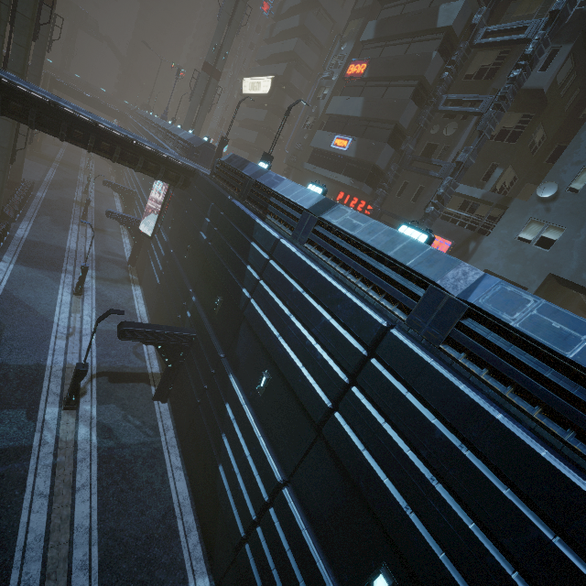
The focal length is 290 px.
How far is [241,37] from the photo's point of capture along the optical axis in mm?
59781

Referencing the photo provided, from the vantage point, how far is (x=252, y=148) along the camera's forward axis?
43969 millimetres

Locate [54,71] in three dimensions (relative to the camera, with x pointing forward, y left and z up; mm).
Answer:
(75375, 61360, 56885)

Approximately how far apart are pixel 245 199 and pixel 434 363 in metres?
12.3

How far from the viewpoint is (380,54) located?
23.2 m

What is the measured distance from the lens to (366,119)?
75.3 ft

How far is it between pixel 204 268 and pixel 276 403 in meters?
9.73

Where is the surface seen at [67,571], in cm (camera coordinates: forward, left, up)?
(946, 729, -900)

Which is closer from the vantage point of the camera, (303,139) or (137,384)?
(137,384)

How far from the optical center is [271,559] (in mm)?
8820

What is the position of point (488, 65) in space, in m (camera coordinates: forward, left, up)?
(19.47, -12.99, 15.12)

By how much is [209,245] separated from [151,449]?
424 inches

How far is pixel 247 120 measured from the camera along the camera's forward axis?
45.1 m

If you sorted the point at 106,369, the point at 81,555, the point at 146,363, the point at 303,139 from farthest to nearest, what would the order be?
the point at 303,139 > the point at 146,363 > the point at 106,369 > the point at 81,555

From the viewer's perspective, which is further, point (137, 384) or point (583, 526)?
point (137, 384)

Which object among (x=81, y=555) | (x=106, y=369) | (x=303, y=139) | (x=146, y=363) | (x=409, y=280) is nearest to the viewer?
(x=409, y=280)

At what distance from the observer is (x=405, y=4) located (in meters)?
22.2

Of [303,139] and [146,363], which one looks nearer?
[146,363]

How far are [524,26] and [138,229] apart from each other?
97.1 ft

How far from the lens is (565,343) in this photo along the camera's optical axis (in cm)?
530

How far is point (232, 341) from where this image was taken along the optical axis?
43.4 feet

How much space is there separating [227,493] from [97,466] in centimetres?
611

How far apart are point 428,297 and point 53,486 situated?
15055 mm
